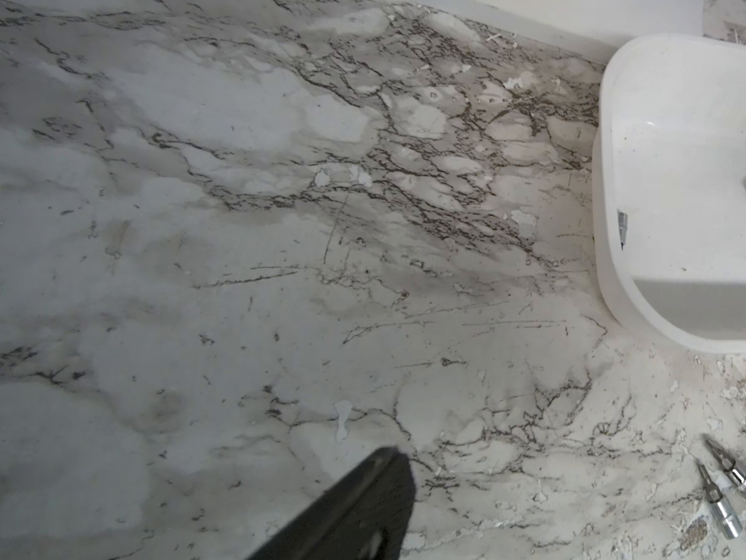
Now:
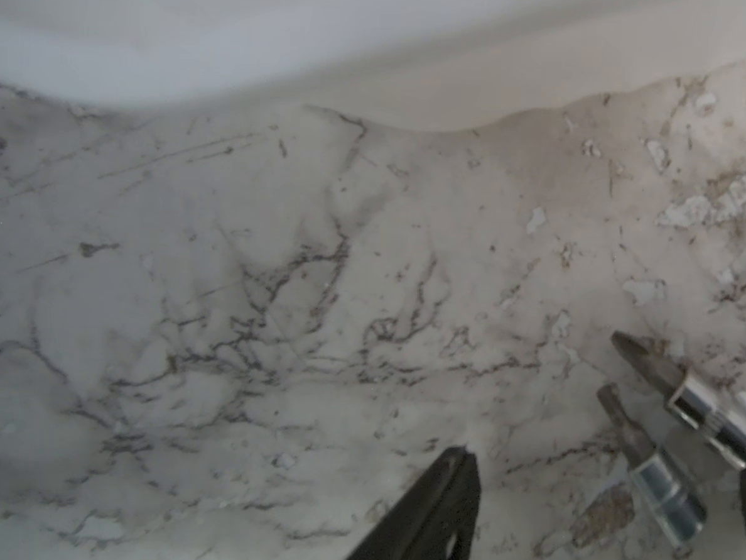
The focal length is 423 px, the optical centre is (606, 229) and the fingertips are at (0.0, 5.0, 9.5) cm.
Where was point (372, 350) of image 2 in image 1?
[596, 438]
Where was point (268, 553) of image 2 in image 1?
[520, 557]
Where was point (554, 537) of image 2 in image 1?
[672, 544]
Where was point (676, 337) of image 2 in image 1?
[726, 445]
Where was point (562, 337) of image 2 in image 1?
[682, 441]
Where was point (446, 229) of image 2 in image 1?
[637, 383]
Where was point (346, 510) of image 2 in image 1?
[570, 529]
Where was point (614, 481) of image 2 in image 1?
[699, 515]
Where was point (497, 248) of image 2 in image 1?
[658, 396]
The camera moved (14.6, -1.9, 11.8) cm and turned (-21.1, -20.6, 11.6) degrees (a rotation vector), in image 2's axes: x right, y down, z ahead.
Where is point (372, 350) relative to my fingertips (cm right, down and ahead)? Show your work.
Match in image 1: (596, 438)
Lens distortion: small
Without the rotation = (596, 438) rotated by (21.1, 20.6, -11.6) degrees = (774, 257)
Shift in x = 774 - 372 = 402 px
Pixels from centre = 774 - 606 = 168 px
Depth = (focal length · move right - pixels from centre · move ahead) / shift = (423 · 14.6 - 168 · 11.8) / 402 = (6175.8 - 1982.4) / 402 = 4193.4 / 402 = 10.4 cm
Right of the camera ≈ -5.8 cm
Down from the camera ≈ 2.8 cm
From the fingertips = (right, down, depth) - fingertips = (-5.8, 2.8, 10.4) - (0.0, 5.0, 9.5) = (-5.8, -2.2, 0.9) cm
Between the fingers? no
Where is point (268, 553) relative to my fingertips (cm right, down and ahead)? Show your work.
Match in image 1: (520, 557)
Lens distortion: small
Without the rotation = (520, 557) rotated by (21.1, 20.6, -11.6) degrees = (719, 353)
Shift in x = 719 - 268 = 451 px
Pixels from centre = 719 - 606 = 113 px
Depth = (focal length · move right - pixels from centre · move ahead) / shift = (423 · 14.6 - 113 · 11.8) / 451 = (6175.8 - 1333.4) / 451 = 4842.4 / 451 = 10.7 cm
Right of the camera ≈ -8.6 cm
Down from the camera ≈ 7.7 cm
From the fingertips = (right, down, depth) - fingertips = (-8.6, 7.7, 10.7) - (0.0, 5.0, 9.5) = (-8.6, 2.7, 1.2) cm
Between the fingers? no
